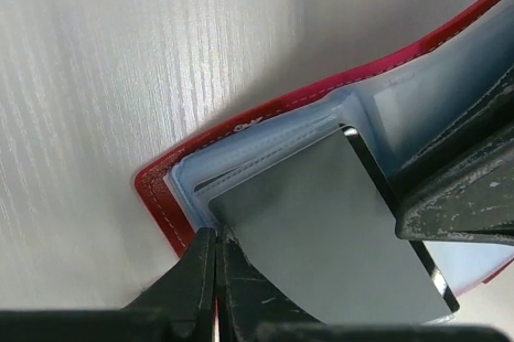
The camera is fourteen centimetres above the table.
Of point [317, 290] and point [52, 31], point [317, 290] is higher.
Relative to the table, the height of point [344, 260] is three centimetres.
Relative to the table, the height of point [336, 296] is three centimetres.
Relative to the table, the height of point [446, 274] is four centimetres.
